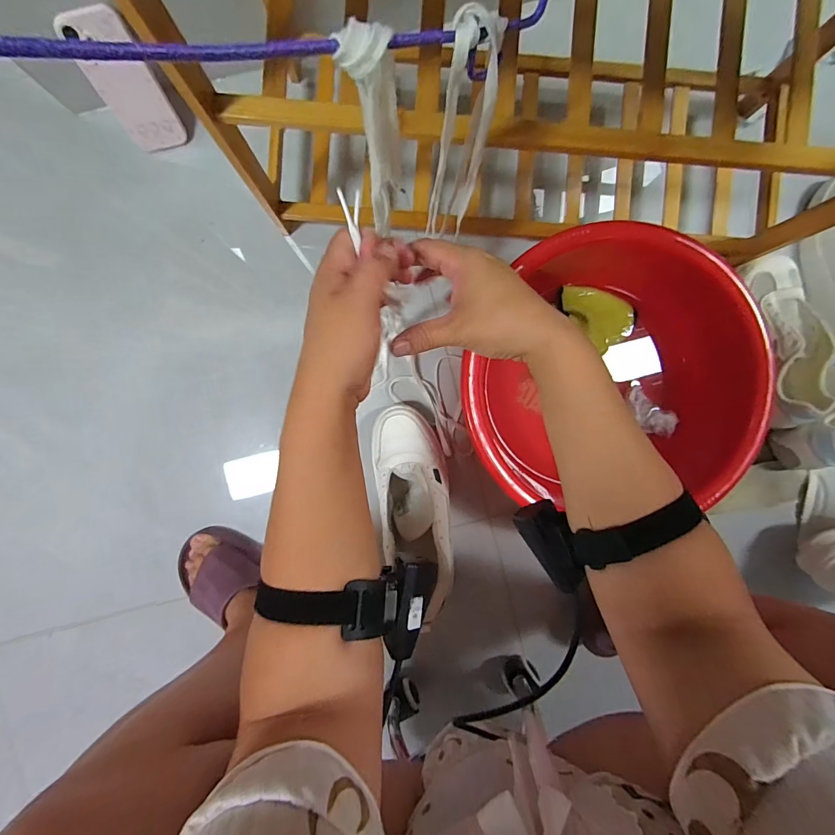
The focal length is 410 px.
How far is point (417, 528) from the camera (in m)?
0.536
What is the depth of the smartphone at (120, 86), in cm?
53.7
